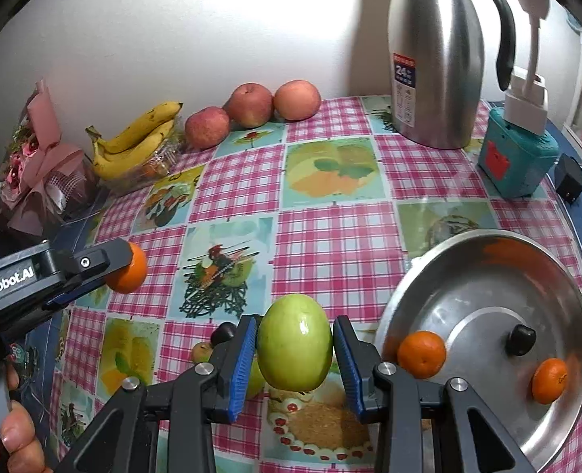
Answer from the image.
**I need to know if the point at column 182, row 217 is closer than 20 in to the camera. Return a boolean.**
True

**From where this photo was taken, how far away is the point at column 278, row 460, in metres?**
About 0.135 m.

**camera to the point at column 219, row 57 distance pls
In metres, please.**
About 0.324 m.

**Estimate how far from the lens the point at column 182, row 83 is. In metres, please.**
About 0.358 m.

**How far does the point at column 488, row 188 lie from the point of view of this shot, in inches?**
About 8.5 in.

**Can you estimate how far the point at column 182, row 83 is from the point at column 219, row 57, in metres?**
About 0.087 m.

